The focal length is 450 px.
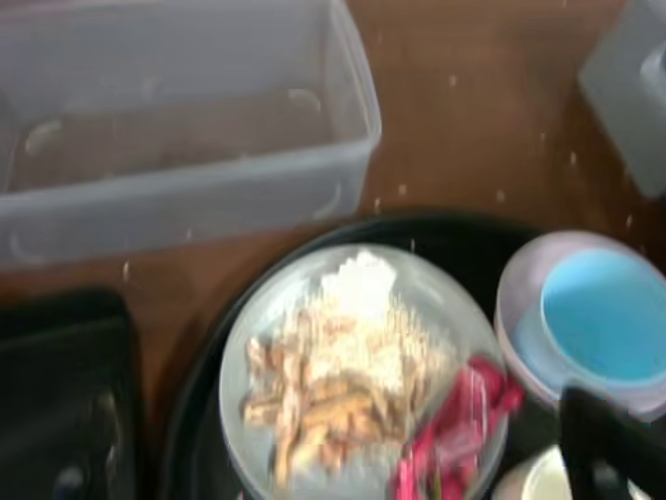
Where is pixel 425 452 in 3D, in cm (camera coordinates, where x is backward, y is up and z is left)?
(-27.9, -12.6, -5.8)

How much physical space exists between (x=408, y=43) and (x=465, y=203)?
8.14 inches

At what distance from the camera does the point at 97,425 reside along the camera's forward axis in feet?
0.292

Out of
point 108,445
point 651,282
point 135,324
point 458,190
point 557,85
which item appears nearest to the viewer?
point 108,445

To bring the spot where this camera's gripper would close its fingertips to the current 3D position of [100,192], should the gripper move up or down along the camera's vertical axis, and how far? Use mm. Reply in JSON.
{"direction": "up", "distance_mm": 69}

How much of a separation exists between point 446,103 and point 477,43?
9.9 centimetres

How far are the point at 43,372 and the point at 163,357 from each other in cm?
8.1

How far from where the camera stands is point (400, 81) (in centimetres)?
45.3

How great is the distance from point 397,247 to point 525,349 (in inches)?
5.03

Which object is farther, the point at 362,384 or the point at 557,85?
the point at 557,85

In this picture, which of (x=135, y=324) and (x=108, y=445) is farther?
(x=135, y=324)

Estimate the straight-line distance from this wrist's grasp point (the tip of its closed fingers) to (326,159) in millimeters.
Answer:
212

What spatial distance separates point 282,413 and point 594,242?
0.781ft

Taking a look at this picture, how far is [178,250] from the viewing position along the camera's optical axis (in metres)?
0.361

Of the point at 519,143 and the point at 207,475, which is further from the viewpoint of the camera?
the point at 519,143

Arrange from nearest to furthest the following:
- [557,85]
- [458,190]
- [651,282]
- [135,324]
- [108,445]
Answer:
[108,445]
[651,282]
[135,324]
[458,190]
[557,85]

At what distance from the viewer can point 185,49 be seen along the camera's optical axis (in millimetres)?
398

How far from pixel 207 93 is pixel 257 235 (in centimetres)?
16.7

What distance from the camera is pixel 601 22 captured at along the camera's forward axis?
49.8 cm

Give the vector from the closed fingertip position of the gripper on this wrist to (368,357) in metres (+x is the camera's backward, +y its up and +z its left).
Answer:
(-0.202, -0.037, -0.022)

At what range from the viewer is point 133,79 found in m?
0.412

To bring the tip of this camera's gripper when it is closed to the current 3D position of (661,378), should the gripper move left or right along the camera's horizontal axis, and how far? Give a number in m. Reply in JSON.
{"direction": "right", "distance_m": 0.172}

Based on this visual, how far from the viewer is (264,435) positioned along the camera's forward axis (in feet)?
0.936

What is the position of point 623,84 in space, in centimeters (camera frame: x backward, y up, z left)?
(-39.7, 14.9, -26.2)

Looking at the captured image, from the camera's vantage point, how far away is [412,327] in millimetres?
321

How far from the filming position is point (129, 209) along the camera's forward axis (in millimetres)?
300

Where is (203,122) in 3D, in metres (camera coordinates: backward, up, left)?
(-0.426, 0.119, 0.122)
